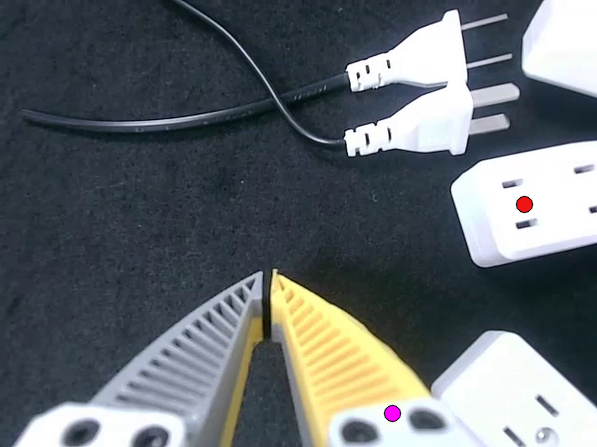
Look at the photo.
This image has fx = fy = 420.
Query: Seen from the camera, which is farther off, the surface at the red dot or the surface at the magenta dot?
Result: the surface at the red dot
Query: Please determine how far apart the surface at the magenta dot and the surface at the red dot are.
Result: 74mm
